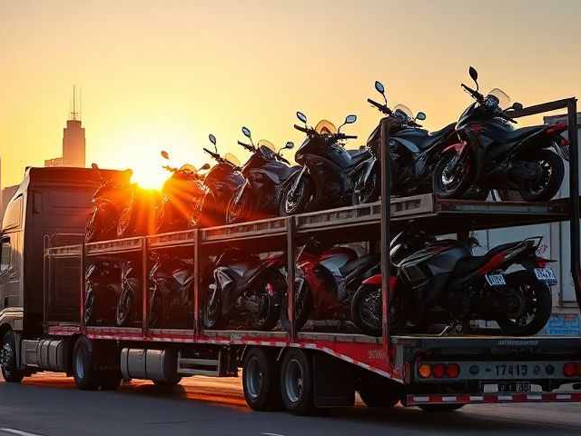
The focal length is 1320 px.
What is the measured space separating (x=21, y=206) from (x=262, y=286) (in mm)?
7925

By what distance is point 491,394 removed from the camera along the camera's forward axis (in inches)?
529

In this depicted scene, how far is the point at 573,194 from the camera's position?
46.2 ft

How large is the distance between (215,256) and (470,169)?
222 inches

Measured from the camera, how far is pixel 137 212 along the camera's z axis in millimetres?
20394

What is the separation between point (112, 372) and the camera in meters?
20.8

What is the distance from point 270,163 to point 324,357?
3655 mm

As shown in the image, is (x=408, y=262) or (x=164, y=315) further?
(x=164, y=315)

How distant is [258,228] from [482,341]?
153 inches

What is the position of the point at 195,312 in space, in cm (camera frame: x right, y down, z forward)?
(-126, 126, 1758)

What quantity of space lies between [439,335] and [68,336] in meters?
9.35

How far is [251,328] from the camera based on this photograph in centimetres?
1671

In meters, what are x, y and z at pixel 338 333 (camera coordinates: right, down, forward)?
(0.52, 1.26, 14.38)

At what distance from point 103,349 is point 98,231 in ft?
6.46

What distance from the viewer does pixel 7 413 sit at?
15.9 meters

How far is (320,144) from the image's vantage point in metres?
16.1

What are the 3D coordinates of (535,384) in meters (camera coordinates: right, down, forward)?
(2.54, 1.73, 13.75)

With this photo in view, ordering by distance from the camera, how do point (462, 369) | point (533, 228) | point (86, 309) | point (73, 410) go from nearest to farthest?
point (462, 369)
point (73, 410)
point (86, 309)
point (533, 228)

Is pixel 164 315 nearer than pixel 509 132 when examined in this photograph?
No

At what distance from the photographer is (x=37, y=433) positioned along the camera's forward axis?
13375mm

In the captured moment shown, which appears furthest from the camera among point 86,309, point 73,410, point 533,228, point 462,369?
point 533,228

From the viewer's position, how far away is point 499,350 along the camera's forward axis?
43.6ft

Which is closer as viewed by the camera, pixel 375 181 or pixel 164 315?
pixel 375 181
